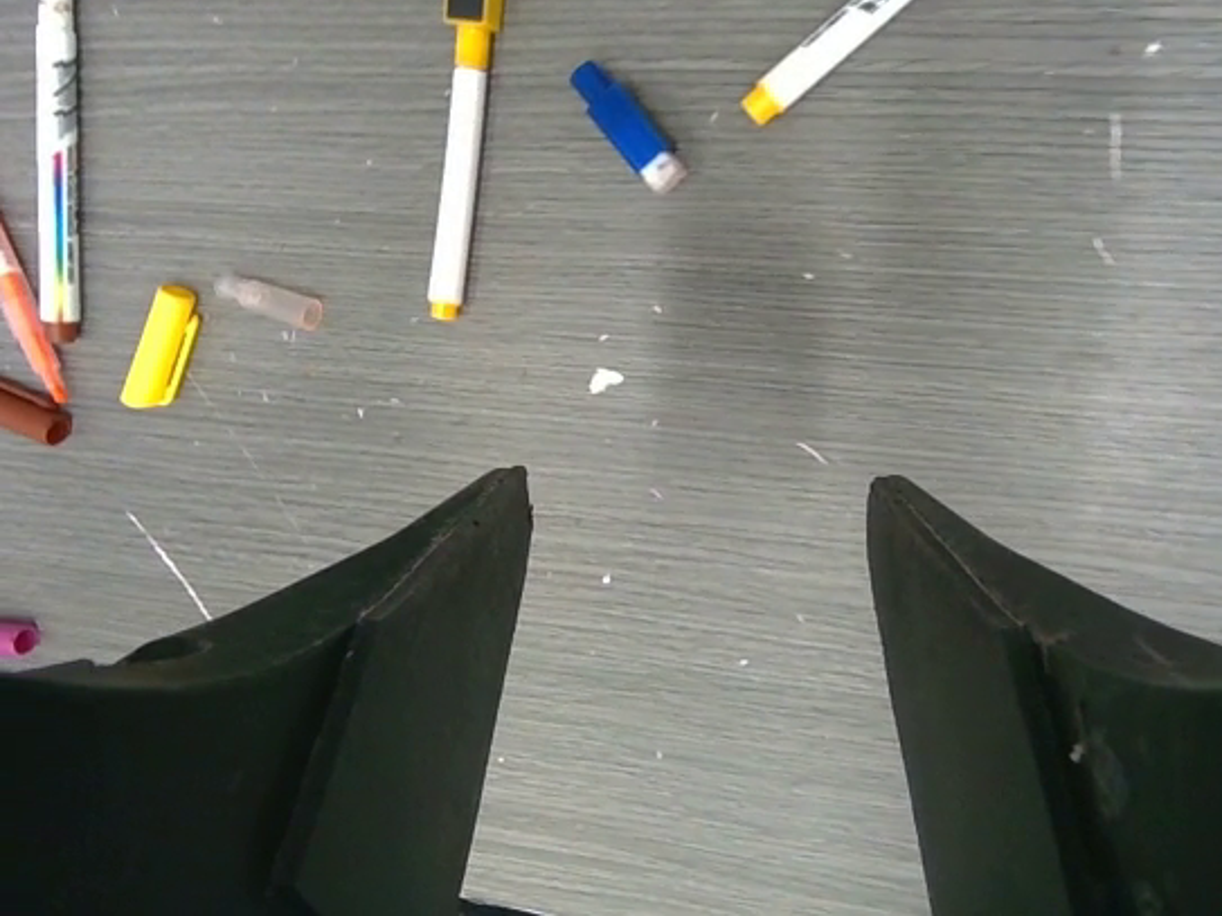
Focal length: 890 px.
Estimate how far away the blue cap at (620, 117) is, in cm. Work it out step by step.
Actual span ≈ 4.2 cm
Endpoints: (580, 65), (674, 186)
Apparent span = √((674 − 580)² + (186 − 65)²) = 153 px
Depth = focal length × actual span / apparent span = 890 × 4.2 / 153 = 24.4 cm
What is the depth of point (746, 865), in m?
0.28
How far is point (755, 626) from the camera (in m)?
0.27
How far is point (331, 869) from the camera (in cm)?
7.4
